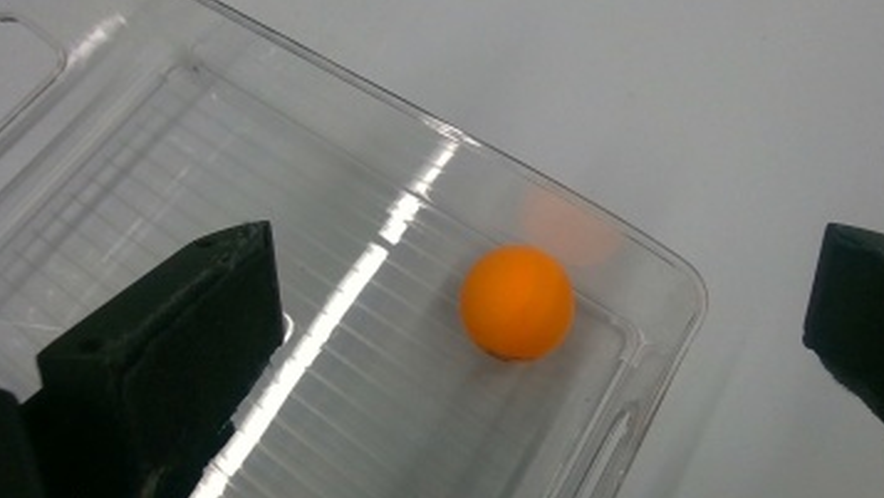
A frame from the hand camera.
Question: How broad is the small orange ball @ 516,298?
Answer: 3.8 centimetres

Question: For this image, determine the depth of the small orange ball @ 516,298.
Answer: 17.6 centimetres

